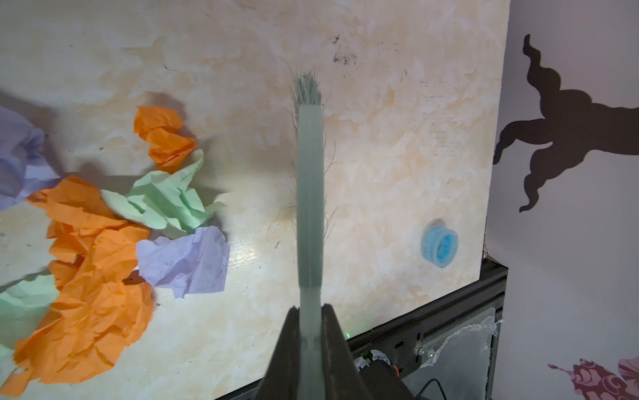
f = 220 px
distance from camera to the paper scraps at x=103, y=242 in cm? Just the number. 15.3
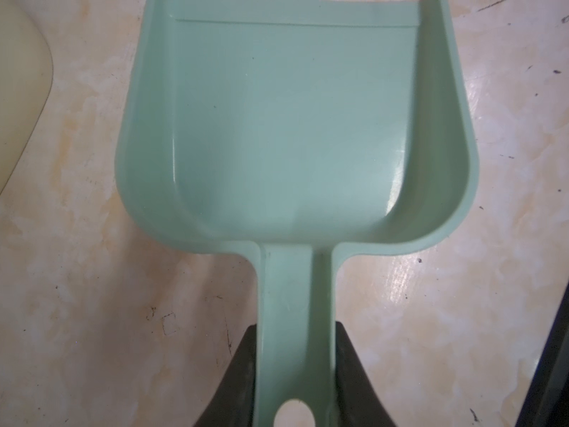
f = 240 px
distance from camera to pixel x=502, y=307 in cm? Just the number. 14.7
